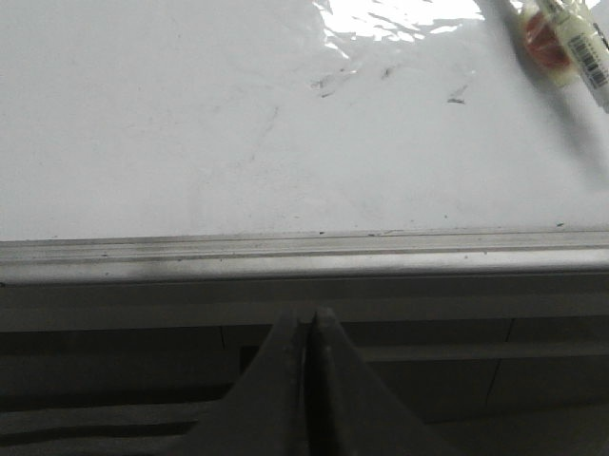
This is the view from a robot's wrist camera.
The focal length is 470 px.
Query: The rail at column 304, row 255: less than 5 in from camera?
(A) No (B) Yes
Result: A
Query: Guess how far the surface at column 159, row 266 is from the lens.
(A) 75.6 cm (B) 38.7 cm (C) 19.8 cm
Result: C
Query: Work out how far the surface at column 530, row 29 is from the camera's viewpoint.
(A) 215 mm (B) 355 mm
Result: A
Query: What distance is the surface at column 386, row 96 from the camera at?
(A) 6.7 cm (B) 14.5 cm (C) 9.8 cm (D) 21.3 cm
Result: D
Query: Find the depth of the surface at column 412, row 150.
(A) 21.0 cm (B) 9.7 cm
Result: A
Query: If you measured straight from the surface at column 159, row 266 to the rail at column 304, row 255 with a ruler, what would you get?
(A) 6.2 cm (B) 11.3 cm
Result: A
